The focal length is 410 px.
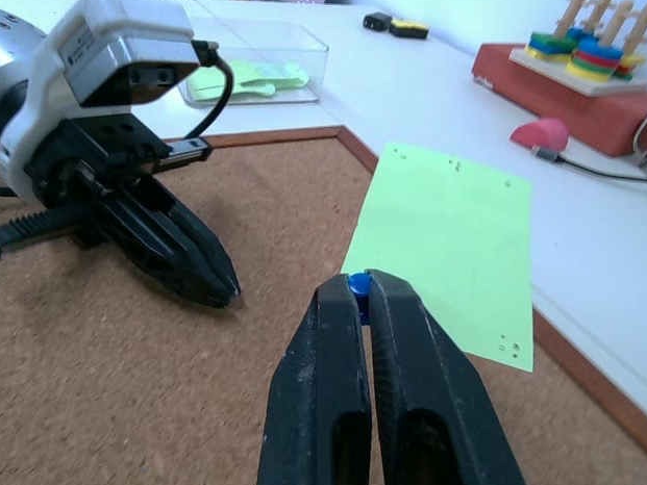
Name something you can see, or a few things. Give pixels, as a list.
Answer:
- blue pushpin (357, 285)

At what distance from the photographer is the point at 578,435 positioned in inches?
6.99

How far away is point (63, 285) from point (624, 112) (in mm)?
522

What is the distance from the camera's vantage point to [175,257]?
176 mm

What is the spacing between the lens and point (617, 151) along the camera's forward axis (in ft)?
1.446

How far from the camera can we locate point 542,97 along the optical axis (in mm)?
499

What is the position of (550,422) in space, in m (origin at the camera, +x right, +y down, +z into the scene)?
(0.101, 0.080, 0.181)

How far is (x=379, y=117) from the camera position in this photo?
42.8cm

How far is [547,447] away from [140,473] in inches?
6.32

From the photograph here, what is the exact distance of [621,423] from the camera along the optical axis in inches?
7.30

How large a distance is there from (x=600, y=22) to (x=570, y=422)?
527 millimetres

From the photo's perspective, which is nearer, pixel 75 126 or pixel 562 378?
pixel 75 126

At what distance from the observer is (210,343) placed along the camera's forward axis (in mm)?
180

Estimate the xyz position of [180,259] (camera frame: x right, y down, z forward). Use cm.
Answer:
(-6.2, 0.8, 17.6)

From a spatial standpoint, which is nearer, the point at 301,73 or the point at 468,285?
the point at 468,285

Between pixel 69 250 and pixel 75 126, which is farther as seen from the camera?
pixel 69 250

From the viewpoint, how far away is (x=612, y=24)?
0.440 m

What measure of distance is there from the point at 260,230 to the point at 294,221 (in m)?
0.024
